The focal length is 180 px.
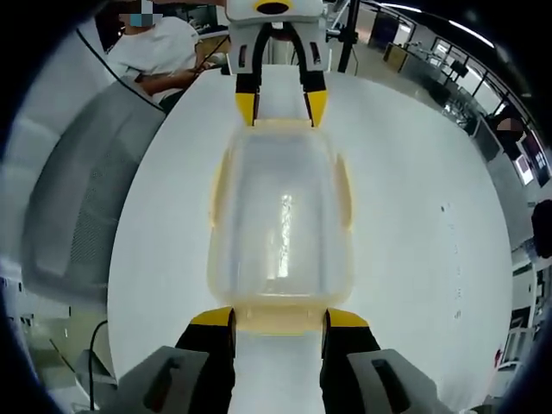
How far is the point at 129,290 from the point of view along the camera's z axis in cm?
18.3

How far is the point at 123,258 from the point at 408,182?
1.616ft

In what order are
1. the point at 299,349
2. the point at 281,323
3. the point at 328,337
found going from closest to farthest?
1. the point at 328,337
2. the point at 281,323
3. the point at 299,349

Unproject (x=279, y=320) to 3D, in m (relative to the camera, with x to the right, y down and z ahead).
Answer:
(0.002, 0.067, 0.110)

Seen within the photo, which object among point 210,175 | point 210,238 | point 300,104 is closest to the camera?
point 210,238

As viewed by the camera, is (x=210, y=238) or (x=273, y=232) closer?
(x=273, y=232)

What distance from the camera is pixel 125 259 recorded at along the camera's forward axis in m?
0.199

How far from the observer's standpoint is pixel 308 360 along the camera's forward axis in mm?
166

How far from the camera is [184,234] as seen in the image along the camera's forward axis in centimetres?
21.8

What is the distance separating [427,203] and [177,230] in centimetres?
41.5

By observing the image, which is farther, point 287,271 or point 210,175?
point 210,175

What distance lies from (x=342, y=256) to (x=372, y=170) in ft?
0.525

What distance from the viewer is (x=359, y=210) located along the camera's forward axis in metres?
0.237

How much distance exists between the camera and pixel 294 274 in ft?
0.582

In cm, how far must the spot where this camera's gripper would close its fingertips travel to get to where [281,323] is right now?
2.4

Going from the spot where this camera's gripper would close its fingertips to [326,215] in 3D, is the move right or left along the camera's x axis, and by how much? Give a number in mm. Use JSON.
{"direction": "right", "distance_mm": 45}

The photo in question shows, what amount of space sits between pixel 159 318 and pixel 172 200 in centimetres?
16.8

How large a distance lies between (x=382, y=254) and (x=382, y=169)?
0.150 m

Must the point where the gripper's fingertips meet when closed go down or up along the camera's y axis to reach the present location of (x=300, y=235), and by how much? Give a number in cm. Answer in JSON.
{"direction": "up", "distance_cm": 4.0}

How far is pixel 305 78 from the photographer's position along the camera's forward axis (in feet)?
0.441

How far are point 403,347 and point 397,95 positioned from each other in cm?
70.5

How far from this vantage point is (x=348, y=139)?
29.0 centimetres

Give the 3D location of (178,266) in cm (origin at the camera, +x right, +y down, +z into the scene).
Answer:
(-12.6, 5.8, 20.2)

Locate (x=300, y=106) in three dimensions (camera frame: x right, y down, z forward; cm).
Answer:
(4.9, -23.9, 32.1)

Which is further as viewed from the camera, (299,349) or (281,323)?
(299,349)

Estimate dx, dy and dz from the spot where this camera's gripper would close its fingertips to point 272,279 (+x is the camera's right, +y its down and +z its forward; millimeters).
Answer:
(-15, 3, 46)

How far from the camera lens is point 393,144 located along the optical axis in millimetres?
298
